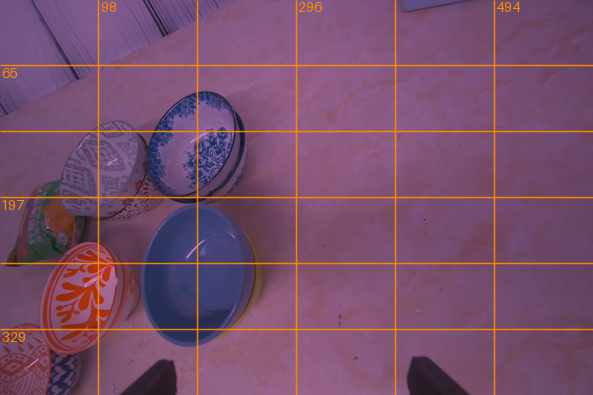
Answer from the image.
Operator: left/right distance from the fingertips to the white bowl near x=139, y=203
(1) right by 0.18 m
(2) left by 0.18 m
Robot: 2
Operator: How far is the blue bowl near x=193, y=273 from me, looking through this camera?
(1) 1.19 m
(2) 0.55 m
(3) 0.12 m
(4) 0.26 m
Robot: 4
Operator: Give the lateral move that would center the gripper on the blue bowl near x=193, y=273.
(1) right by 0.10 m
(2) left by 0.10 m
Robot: 2
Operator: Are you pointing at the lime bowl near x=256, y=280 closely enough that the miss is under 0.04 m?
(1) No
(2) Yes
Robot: 1
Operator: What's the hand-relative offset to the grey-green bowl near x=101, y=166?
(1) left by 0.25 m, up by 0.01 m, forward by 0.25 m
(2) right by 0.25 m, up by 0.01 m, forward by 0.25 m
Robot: 1
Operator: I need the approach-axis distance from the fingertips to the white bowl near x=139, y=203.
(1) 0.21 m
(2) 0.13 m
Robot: 1
